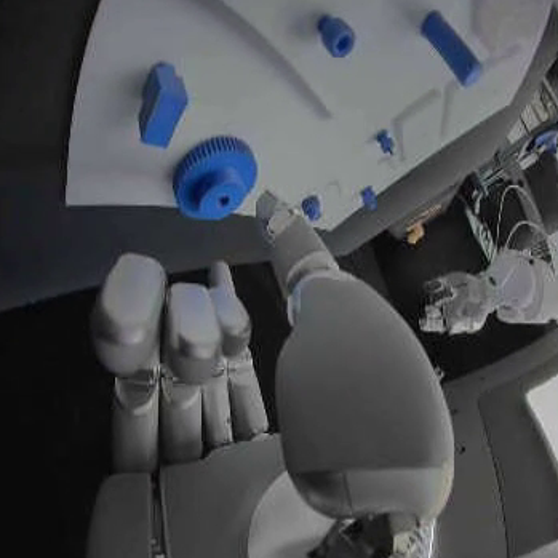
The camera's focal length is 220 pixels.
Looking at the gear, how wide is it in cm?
6
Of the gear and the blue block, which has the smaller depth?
blue block
